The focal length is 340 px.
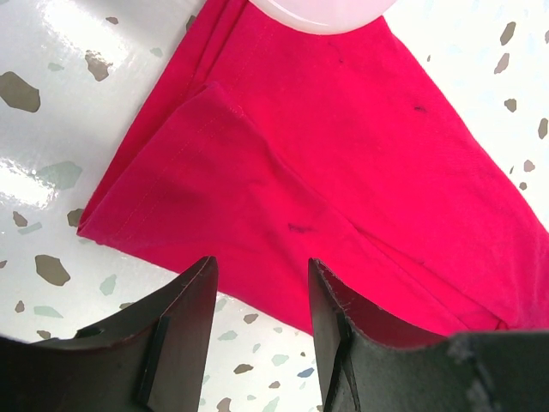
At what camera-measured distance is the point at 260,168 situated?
0.211 metres

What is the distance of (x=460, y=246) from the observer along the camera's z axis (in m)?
0.316

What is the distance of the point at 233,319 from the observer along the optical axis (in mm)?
241

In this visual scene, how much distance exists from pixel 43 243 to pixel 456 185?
30.6cm

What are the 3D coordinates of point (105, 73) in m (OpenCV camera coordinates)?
(-0.087, -0.068, 0.166)

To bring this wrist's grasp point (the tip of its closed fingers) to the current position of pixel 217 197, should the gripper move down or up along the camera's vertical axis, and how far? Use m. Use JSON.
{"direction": "up", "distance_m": 0.031}

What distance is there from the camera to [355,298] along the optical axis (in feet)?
0.317

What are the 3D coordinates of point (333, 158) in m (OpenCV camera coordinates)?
(0.037, -0.035, 0.232)

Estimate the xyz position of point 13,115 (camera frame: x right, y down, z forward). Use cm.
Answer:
(-12.5, -4.4, 15.5)

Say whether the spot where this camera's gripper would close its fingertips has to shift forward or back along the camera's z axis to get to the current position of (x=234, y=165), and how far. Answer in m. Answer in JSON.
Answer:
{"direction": "forward", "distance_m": 0.055}

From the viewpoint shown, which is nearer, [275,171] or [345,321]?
[345,321]

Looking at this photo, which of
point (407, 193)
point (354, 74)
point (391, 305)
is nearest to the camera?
point (354, 74)

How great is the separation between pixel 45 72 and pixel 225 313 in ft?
0.575

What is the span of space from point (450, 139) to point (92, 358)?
0.949ft

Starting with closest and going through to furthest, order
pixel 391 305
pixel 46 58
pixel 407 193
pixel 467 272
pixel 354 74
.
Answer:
pixel 46 58 → pixel 354 74 → pixel 407 193 → pixel 391 305 → pixel 467 272

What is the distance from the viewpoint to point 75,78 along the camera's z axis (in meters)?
0.161

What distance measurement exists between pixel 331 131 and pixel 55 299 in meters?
0.195

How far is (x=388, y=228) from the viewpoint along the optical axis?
271 millimetres

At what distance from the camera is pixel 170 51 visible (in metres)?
0.175

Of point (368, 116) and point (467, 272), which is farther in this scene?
point (467, 272)

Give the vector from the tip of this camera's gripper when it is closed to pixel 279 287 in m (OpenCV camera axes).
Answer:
(0.008, 0.034, 0.098)

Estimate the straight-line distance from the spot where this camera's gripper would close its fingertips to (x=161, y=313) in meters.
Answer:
0.068

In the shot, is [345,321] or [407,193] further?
[407,193]

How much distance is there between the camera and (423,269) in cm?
30.7

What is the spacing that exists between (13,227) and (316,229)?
17.8 cm

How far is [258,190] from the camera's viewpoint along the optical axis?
21.5cm

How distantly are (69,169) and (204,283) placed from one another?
108 millimetres
